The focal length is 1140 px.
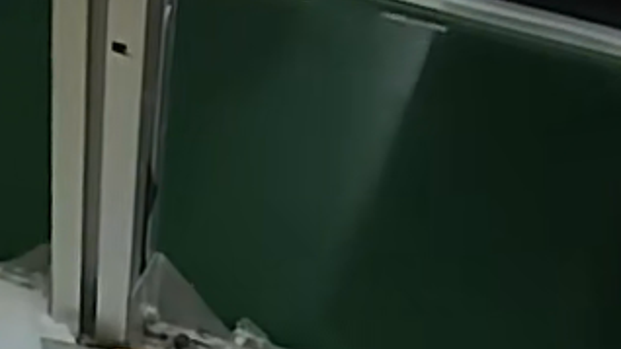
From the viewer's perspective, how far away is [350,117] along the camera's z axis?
0.842m

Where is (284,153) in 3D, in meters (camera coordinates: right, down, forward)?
(-0.019, -0.015, 0.808)

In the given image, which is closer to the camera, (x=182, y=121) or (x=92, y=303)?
(x=92, y=303)

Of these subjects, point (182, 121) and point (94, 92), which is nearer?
point (94, 92)

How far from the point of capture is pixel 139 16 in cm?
44.8

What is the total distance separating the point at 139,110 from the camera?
0.476m

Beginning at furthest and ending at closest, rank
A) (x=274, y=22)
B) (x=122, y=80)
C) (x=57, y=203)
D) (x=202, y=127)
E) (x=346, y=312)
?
1. (x=274, y=22)
2. (x=202, y=127)
3. (x=346, y=312)
4. (x=57, y=203)
5. (x=122, y=80)

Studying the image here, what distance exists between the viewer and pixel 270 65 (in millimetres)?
864

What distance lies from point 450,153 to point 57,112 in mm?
343

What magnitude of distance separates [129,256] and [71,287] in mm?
41

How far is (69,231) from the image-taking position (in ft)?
1.718

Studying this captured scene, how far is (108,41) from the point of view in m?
0.458

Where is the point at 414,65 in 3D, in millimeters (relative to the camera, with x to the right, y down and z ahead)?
(79, -83, 871)

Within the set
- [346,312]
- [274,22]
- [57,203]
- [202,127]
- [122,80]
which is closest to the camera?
[122,80]

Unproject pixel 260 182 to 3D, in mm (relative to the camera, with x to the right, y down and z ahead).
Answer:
(-35, 5, 786)

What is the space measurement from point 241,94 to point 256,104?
1.5 centimetres

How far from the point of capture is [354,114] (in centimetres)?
84.4

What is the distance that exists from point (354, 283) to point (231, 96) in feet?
0.645

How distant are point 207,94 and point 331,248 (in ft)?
0.545

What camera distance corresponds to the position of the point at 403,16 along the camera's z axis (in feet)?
2.979

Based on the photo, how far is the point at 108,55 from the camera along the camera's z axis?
462mm

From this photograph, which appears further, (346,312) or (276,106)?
(276,106)
